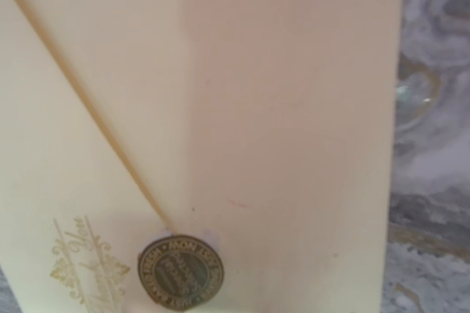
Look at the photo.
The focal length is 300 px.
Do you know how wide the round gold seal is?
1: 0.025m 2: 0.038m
1
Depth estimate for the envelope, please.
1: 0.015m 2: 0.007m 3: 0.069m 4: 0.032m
3
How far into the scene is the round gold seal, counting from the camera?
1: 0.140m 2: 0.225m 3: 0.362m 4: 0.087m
4
